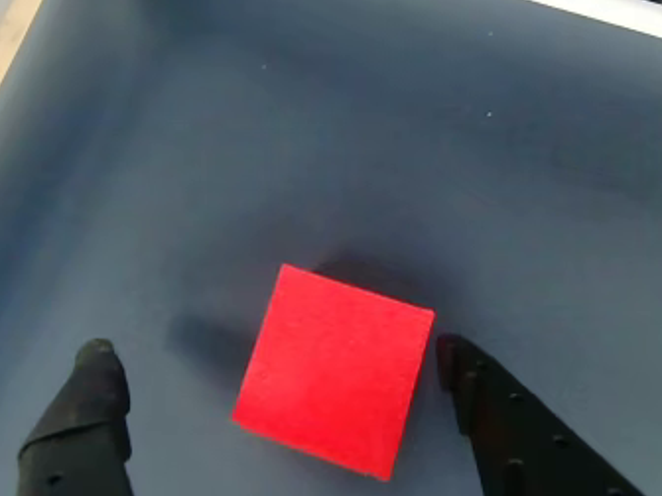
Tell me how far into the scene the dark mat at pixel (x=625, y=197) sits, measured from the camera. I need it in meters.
~0.156 meters
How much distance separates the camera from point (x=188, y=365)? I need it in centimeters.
~16.7 centimeters
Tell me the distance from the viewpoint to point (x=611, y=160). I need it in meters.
~0.157 meters
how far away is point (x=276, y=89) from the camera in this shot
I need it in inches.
~6.7 inches
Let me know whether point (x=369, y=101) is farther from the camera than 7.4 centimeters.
Yes
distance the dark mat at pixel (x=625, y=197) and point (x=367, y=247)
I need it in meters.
~0.087 meters
